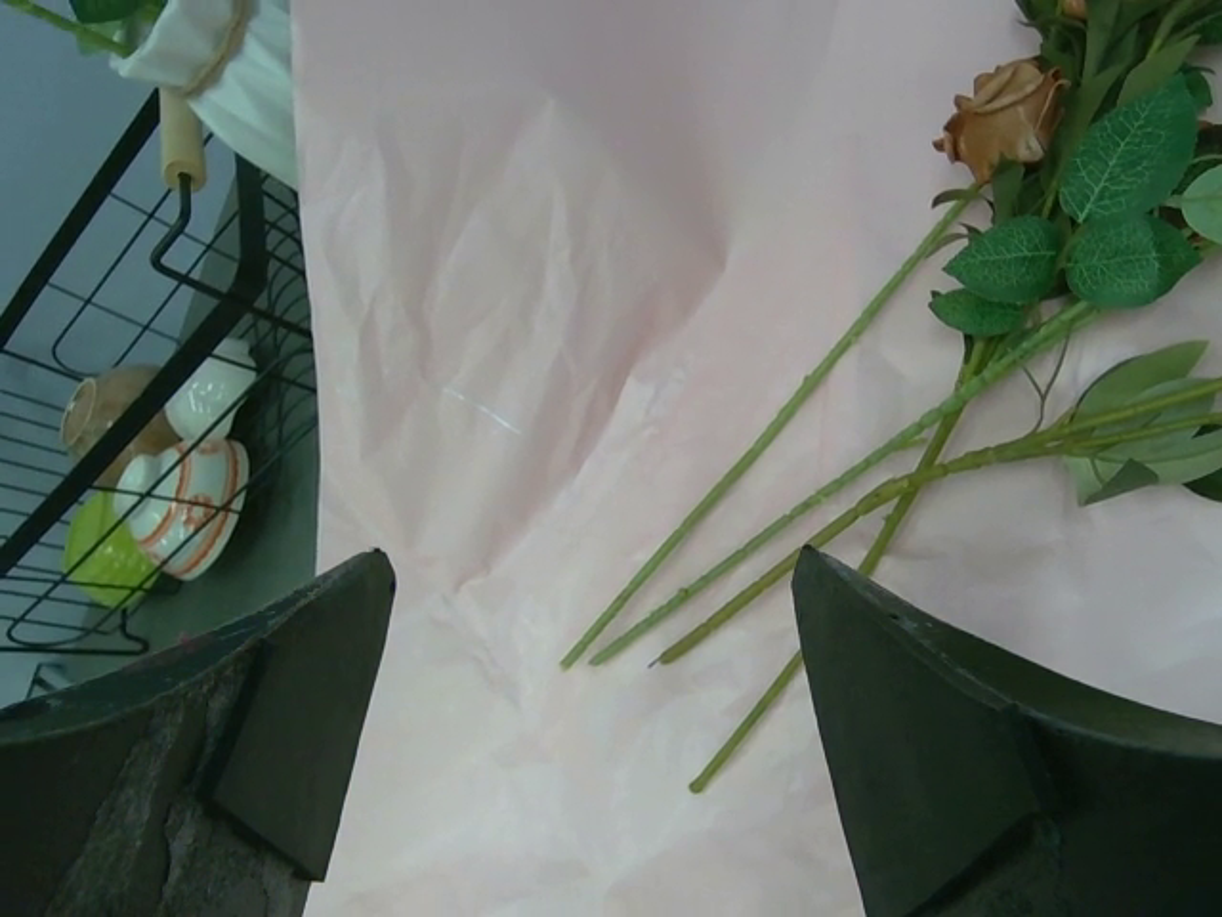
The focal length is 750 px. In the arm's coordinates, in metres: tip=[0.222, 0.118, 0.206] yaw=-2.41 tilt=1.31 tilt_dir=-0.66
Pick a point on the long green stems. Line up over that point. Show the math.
Long green stems: pixel (818, 497)
Going straight down, the gripper lands at: (872, 665)
Error right in the image: about -0.012 m
Error up in the image: about 0.072 m
Image right, in the arm's axes = (cos(yaw), sin(yaw)) = (cos(-2.41), sin(-2.41)) = (-0.744, -0.668)
Image up, in the arm's axes = (-sin(yaw), cos(yaw)) = (0.668, -0.744)
Move = error right * image right + error up * image up = -0.012 * (-0.744, -0.668) + 0.072 * (0.668, -0.744) = (0.057, -0.046) m
Goal = tip + move = (0.222, 0.118) + (0.057, -0.046) = (0.279, 0.072) m
Distance to move = sqrt(0.057^2 + (-0.046)^2) = 0.073 m
Lined up already (within 0.02 m)? 0.073 >= 0.02, so no
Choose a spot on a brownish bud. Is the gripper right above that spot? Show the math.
Brownish bud: pixel (1001, 113)
Going straight down, the gripper lands at: (872, 665)
Error right in the image: about 0.089 m
Error up in the image: about 0.183 m
Image right, in the arm's axes = (cos(yaw), sin(yaw)) = (cos(-2.41), sin(-2.41)) = (-0.744, -0.668)
Image up, in the arm's axes = (-sin(yaw), cos(yaw)) = (0.668, -0.744)
Move = error right * image right + error up * image up = 0.089 * (-0.744, -0.668) + 0.183 * (0.668, -0.744) = (0.056, -0.196) m
Goal = tip + move = (0.222, 0.118) + (0.056, -0.196) = (0.278, -0.078) m
Distance to move = sqrt(0.056^2 + (-0.196)^2) = 0.204 m
Lined up (within 0.02 m)? 0.204 >= 0.02, so no
